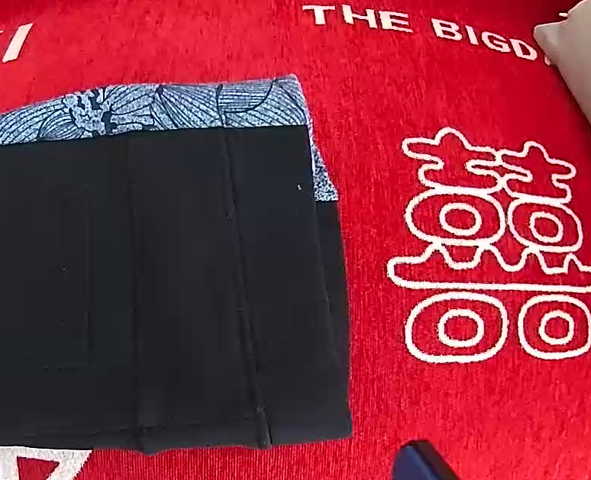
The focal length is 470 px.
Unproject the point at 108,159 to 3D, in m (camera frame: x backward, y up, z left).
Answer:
(-0.229, 0.044, 0.095)

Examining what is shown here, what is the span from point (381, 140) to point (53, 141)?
214 mm

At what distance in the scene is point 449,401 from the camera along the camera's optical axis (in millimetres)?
275

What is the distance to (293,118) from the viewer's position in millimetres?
240

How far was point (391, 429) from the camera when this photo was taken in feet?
0.875

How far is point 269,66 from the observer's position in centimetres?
34.1

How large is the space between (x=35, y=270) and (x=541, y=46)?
47.3 cm

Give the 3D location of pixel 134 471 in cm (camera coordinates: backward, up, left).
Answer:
(-24.7, -13.9, 9.4)

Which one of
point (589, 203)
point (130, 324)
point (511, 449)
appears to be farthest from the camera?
point (589, 203)

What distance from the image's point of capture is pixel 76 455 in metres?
0.242

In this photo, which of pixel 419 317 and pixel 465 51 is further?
pixel 465 51

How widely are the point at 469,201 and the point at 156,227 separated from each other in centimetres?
21.4

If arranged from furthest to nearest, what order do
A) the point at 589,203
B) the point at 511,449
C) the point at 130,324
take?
the point at 589,203 > the point at 511,449 > the point at 130,324

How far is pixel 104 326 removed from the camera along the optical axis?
20.9 centimetres

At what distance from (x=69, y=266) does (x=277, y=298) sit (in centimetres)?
10.5

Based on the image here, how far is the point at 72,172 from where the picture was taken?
0.737 ft

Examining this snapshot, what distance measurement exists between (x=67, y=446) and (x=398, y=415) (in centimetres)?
19.1

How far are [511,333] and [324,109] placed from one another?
200mm

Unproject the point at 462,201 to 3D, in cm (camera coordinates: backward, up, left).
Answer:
(-31.7, 2.9, -11.8)

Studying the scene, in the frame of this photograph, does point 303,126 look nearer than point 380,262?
Yes

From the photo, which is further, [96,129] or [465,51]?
[465,51]

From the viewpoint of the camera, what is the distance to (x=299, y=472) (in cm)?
25.6

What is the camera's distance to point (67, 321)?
20.6 centimetres
